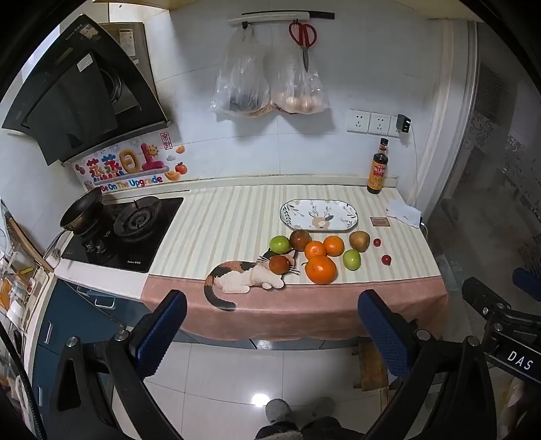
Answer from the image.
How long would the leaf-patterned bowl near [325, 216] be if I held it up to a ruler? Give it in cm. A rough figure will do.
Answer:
28 centimeters
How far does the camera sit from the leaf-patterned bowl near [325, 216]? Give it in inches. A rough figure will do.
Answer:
29 inches
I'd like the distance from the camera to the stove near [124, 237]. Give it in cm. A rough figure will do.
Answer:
71 centimeters
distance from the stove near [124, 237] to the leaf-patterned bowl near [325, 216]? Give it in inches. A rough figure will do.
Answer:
32 inches
